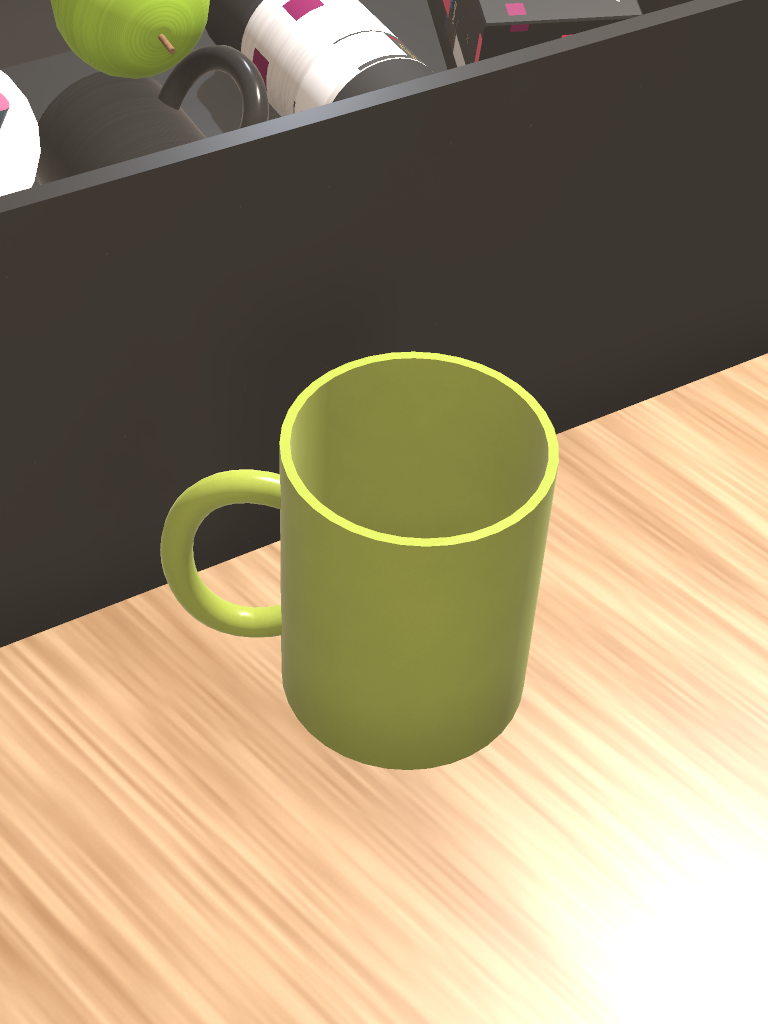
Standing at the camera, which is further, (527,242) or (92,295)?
(527,242)

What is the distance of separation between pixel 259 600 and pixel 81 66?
34.2 cm

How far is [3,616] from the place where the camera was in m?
0.565

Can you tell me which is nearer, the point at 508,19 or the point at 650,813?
the point at 650,813

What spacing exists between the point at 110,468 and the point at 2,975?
157mm

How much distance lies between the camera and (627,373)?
653mm

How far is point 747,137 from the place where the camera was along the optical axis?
597 mm

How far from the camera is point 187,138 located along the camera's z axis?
0.668 m

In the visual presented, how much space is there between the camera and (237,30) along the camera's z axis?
0.768 m

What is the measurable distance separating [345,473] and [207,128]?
29.0 centimetres

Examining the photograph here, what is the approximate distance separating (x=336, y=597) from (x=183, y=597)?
0.063 meters

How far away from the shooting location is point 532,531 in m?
0.490

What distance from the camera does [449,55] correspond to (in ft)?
2.352

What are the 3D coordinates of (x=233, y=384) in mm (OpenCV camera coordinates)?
(-48, -41, 548)

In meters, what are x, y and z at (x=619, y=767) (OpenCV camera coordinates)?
(0.075, 0.081, 0.550)

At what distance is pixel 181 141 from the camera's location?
66.4cm

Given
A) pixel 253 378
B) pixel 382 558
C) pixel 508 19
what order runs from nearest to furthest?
pixel 382 558 → pixel 253 378 → pixel 508 19

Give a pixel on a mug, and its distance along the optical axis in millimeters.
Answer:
[387, 604], 489 millimeters
